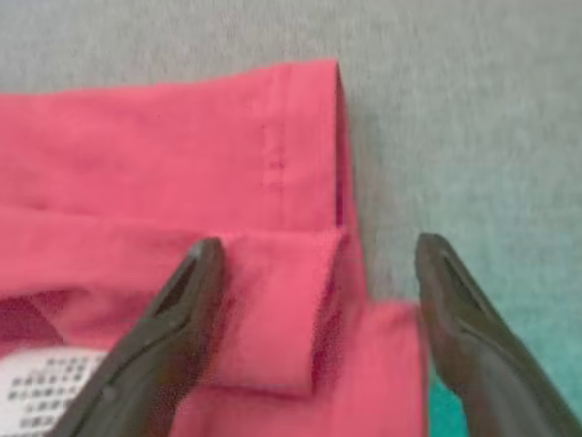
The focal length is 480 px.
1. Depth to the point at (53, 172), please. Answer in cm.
Close to 13.0 cm.
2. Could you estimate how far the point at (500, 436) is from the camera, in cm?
It's roughly 6.6 cm from the lens.
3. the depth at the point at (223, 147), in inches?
It's roughly 4.8 in from the lens.
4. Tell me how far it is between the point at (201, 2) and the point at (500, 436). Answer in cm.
It's about 15.6 cm.
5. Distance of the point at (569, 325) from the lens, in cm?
I'd estimate 10.1 cm.
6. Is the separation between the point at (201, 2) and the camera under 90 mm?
no
